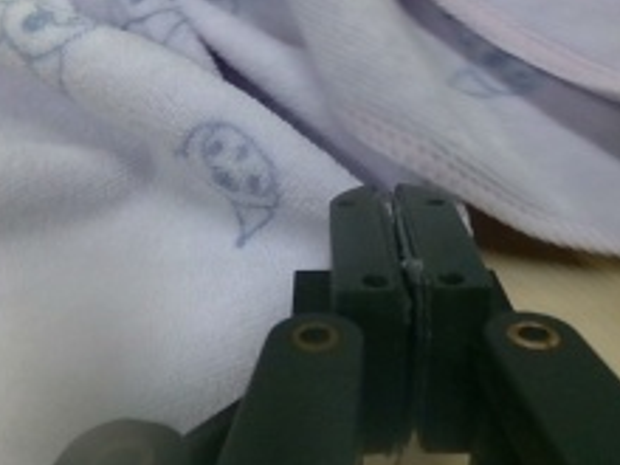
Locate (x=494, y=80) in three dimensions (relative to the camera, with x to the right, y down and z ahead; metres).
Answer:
(0.041, -0.034, 0.134)

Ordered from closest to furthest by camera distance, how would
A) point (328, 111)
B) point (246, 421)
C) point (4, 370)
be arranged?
point (246, 421) → point (4, 370) → point (328, 111)

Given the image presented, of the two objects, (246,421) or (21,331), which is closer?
(246,421)

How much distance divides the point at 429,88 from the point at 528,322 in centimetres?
6.1

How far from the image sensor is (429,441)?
0.267ft

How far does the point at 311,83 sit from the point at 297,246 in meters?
0.041

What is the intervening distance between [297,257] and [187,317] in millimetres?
22

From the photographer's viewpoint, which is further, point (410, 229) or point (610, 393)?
point (410, 229)

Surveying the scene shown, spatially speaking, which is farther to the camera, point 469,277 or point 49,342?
point 49,342

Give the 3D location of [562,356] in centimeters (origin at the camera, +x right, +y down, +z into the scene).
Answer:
(2.8, 1.4, 6.7)

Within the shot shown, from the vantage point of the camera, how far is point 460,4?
138 mm

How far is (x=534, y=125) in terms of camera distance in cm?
12.6

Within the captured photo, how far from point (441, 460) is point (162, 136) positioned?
8.1cm

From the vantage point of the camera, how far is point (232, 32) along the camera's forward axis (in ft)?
0.482

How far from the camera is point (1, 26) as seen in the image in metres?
0.142

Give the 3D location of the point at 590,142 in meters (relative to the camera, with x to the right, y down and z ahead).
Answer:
(0.056, -0.018, 0.120)

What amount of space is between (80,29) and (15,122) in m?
0.028

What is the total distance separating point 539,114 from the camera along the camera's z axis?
0.127m

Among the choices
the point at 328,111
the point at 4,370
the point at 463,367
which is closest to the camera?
the point at 463,367

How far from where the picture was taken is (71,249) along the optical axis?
120 mm

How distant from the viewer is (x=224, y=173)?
11.9cm

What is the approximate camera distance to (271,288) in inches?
4.16
